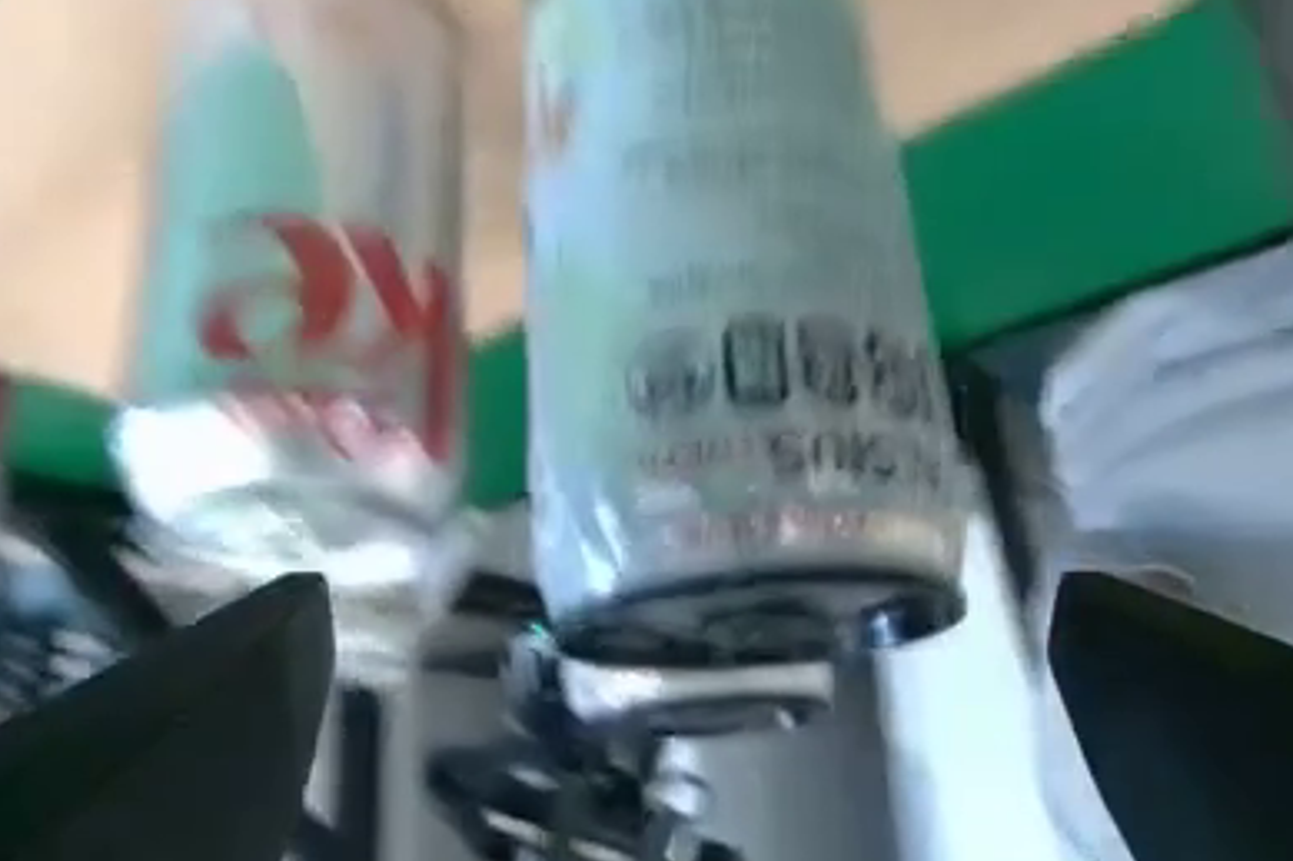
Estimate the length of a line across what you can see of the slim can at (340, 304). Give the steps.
Actual size ~ 5.8 cm
Edges: (144, 273), (459, 324)
Apparent size = sqrt((459 - 144)**2 + (324 - 273)**2) = 319 px
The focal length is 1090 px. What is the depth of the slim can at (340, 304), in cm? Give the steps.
Distance from the camera = focal length * actual size / apparent size = 1090 * 5.8 / 319 = 19.8 cm
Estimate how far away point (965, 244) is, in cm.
44.5
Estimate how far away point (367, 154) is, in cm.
20.8
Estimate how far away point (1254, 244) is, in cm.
45.6
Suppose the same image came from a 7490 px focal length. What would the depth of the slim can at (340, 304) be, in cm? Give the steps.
Distance from the camera = focal length * actual size / apparent size = 7490 * 5.8 / 319 = 136.2 cm
